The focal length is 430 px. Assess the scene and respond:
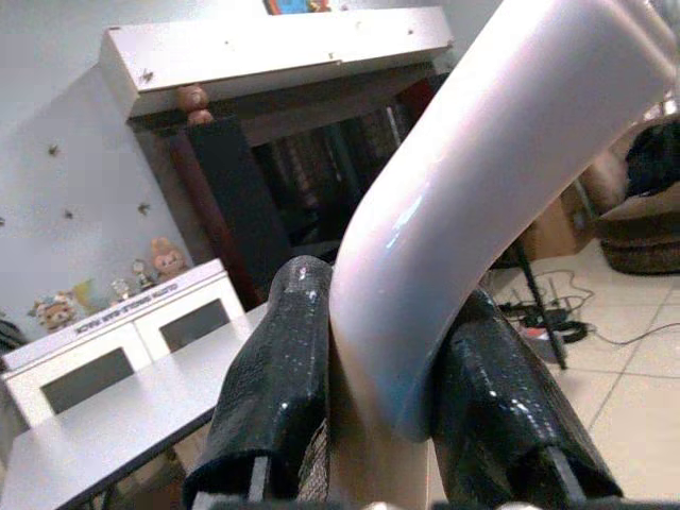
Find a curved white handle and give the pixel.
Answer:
[478,180]

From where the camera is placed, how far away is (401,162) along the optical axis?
2.73 inches

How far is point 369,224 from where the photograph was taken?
0.226 ft

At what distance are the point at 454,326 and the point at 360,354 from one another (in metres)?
0.016

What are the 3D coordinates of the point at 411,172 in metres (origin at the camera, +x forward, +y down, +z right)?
(0.065, -0.012, 0.011)

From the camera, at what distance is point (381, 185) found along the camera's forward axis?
0.070 m

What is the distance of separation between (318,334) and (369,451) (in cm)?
2.1

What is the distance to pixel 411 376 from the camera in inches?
2.62

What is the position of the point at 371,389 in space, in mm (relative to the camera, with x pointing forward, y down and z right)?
(69, 22, 5)

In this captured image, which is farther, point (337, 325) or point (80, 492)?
point (80, 492)

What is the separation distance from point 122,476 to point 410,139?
2.831 ft

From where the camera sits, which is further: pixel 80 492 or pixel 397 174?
pixel 80 492

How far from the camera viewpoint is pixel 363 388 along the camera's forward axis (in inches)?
2.76

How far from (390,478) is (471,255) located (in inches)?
1.64

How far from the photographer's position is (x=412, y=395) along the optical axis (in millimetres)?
67

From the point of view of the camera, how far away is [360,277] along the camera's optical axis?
69 millimetres

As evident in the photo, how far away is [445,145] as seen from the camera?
6.3cm
